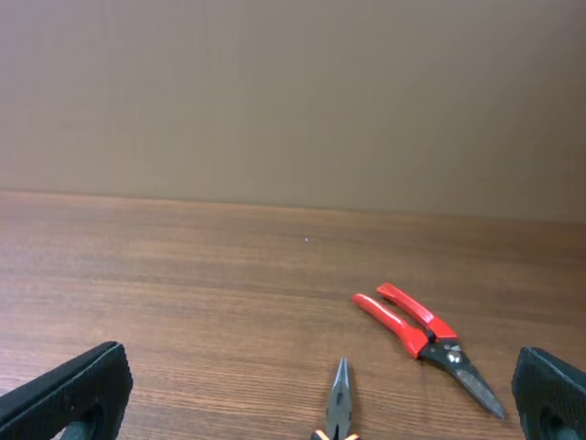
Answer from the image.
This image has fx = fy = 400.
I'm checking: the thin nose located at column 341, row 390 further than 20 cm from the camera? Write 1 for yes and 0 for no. 1
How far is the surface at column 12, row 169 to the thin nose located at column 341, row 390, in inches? 26.8 in
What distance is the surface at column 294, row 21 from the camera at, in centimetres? 53.2 cm
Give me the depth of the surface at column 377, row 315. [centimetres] 38.6 cm
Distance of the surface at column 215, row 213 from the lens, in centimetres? 62.3 cm
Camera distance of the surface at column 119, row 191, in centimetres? 68.7 cm
